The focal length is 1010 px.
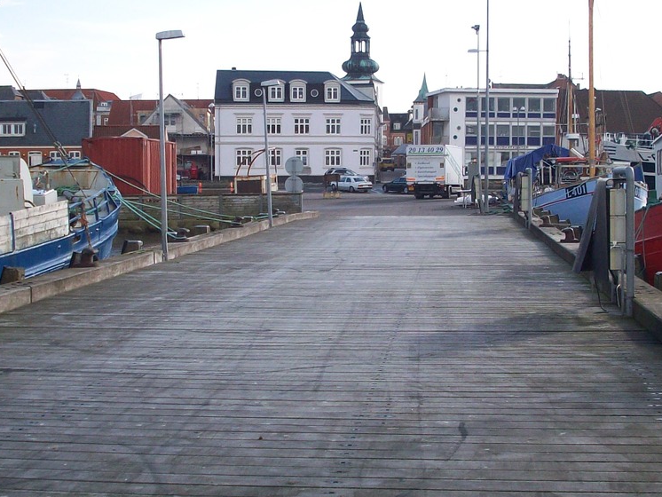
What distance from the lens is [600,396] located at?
704 centimetres

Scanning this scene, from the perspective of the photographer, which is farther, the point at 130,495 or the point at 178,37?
the point at 178,37

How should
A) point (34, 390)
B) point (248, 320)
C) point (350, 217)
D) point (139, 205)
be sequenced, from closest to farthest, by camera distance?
point (34, 390) < point (248, 320) < point (350, 217) < point (139, 205)

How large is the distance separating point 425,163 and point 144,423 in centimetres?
5637

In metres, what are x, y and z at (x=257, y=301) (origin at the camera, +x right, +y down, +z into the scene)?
(-0.88, 0.64, 12.12)

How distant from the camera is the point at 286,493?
5.03 m

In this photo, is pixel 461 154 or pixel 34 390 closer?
pixel 34 390

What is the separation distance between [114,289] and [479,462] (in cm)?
845

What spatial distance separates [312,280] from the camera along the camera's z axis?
47.1ft

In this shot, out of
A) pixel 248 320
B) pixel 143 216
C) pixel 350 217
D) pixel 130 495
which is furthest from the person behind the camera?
pixel 350 217

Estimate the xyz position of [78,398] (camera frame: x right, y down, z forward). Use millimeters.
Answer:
(-1764, 1045, 7016)

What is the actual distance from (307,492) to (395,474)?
21.1 inches

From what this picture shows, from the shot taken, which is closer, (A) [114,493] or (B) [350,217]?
(A) [114,493]

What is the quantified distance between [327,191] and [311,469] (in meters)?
69.3

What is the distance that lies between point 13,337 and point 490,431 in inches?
200

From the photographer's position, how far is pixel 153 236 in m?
47.3

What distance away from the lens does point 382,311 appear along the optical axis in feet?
37.0

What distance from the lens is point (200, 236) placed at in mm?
20410

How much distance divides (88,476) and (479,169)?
4480 cm

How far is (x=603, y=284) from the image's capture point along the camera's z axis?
1161 cm

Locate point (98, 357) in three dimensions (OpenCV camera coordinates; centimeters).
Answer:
(-197, 92, 850)

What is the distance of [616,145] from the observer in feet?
138

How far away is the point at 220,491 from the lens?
505 centimetres
